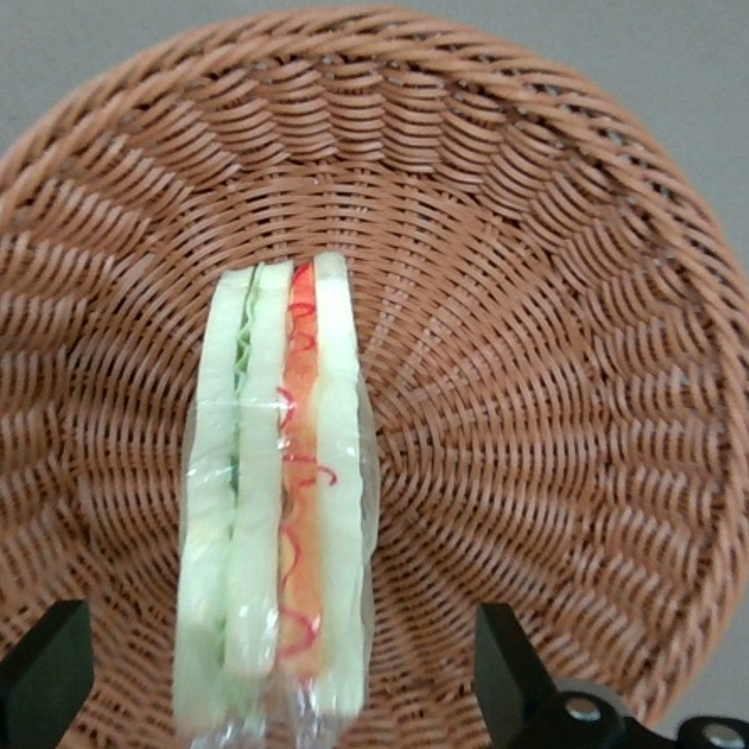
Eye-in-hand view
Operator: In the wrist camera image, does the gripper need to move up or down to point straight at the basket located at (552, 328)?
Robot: Up.
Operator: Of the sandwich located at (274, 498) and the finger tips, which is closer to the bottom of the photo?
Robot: The finger tips.
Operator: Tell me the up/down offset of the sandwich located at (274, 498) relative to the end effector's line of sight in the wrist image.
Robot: Up: 2.4 cm.
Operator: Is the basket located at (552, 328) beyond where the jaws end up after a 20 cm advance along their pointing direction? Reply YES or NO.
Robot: NO.
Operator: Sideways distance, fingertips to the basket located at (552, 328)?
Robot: Right: 9.6 cm.
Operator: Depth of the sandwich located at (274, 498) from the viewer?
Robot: 17.6 cm.
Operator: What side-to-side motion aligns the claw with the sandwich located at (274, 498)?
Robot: Left: 0.5 cm.
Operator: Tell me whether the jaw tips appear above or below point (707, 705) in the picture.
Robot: Above.
